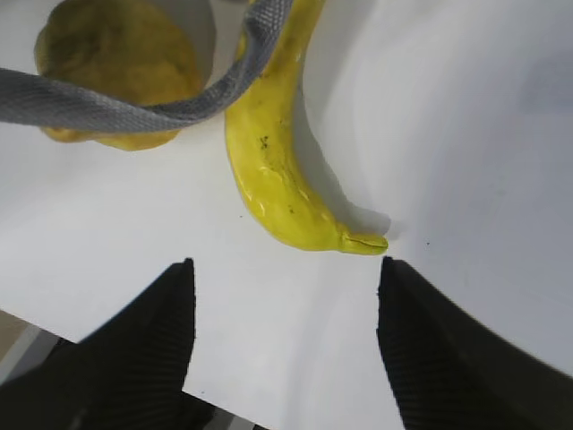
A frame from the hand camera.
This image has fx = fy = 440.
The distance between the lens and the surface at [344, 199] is 10.0 inches.
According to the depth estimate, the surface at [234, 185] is 10.2 inches from the camera.
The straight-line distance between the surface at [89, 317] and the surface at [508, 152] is 10.8 inches.
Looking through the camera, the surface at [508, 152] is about 9.4 inches away.
